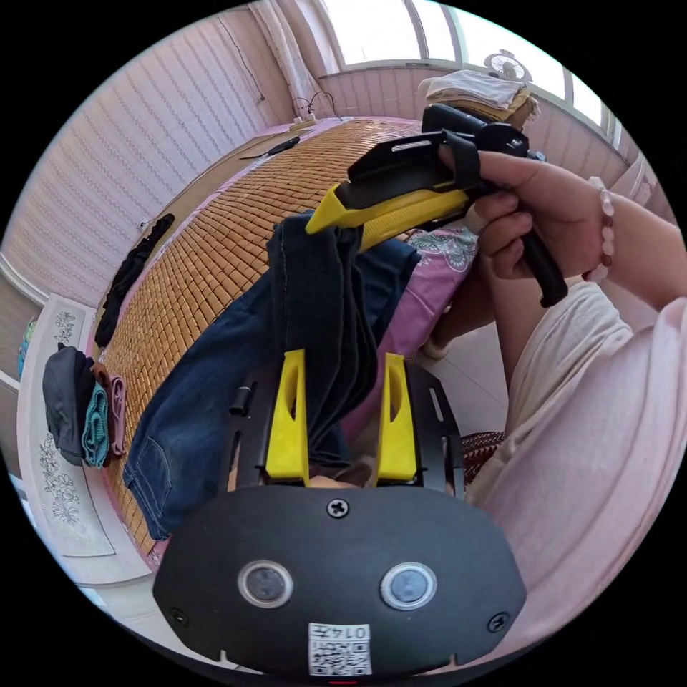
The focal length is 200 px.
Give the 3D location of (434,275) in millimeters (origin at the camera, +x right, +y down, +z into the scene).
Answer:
(164, -138, 338)

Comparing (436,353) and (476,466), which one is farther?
(436,353)

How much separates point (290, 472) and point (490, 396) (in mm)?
978

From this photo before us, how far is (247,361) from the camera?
0.326 metres

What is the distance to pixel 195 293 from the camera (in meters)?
0.461

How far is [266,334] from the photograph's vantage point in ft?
1.101

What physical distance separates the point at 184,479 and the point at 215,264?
1.791ft

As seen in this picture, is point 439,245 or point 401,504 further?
point 439,245

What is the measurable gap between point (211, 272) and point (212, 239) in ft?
0.594

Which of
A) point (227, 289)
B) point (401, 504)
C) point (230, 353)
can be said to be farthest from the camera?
point (227, 289)

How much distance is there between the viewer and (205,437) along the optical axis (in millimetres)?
279

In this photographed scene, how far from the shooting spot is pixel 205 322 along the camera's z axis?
40.8 cm

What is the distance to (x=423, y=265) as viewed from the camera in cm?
33.8

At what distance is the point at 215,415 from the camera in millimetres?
304

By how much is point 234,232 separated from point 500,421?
4.132ft

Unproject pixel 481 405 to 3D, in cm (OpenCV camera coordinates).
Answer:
(60.2, 24.1, 75.1)

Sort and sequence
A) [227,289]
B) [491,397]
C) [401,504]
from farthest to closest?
[491,397] > [227,289] > [401,504]

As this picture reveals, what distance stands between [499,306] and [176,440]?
660 mm

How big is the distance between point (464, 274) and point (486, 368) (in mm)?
635

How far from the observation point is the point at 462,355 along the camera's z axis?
0.839 m

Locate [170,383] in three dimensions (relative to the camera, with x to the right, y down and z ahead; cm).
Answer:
(-39.4, 7.5, 34.7)

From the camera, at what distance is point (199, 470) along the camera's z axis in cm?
24.8

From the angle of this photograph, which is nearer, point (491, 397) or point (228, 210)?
point (228, 210)
